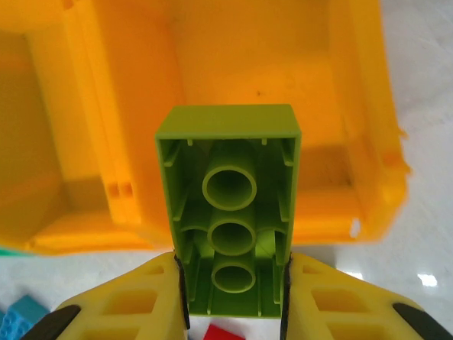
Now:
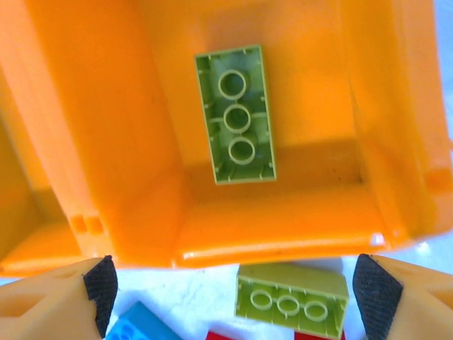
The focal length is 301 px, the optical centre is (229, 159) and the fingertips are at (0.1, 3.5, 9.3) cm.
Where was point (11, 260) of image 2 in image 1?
[43, 234]
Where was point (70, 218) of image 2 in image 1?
[106, 186]
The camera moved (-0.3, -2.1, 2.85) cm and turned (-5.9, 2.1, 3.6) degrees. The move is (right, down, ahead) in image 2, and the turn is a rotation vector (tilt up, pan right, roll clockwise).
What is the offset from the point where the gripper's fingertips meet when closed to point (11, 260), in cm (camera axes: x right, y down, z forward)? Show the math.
Match in image 1: (43, 234)
Lens distortion: small
Without the rotation = (43, 234) rotated by (5.9, -2.1, -3.6) degrees = (36, 215)
Disparity in y = 215 - 260 = -45 px
Pixels from centre = 215 - 159 = 56 px
Depth = (focal length * move down - pixels from centre * move ahead) / disparity = (301 * (-2.1) - 56 * 2.85) / (-45) = (-632.1 - 159.6) / (-45) = -791.7 / (-45) = 17.6 cm
Right of the camera ~ -12.9 cm
Down from the camera ~ 6.0 cm
From the fingertips = (right, down, depth) - fingertips = (-12.9, 6.0, 17.6) - (0.1, 3.5, 9.3) = (-13.0, 2.5, 8.3) cm
Between the fingers? no
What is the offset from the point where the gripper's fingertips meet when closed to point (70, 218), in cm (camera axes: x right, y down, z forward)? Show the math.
Match in image 1: (106, 186)
Lens distortion: small
Without the rotation = (106, 186) rotated by (5.9, -2.1, -3.6) degrees = (95, 163)
Disparity in y = 163 - 218 = -55 px
Pixels from centre = 163 - 159 = 4 px
Depth = (focal length * move down - pixels from centre * move ahead) / disparity = (301 * (-2.1) - 4 * 2.85) / (-55) = (-632.1 - 11.4) / (-55) = -643.5 / (-55) = 11.7 cm
Right of the camera = (x - centre x) * depth / focal length = (70 - 229) * 11.7 / 301 = -6.2 cm
Down from the camera = (y - centre y) * depth / focal length = (218 - 159) * 11.7 / 301 = 2.3 cm
From the fingertips = (right, down, depth) - fingertips = (-6.2, 2.3, 11.7) - (0.1, 3.5, 9.3) = (-6.3, -1.2, 2.4) cm
Between the fingers? no
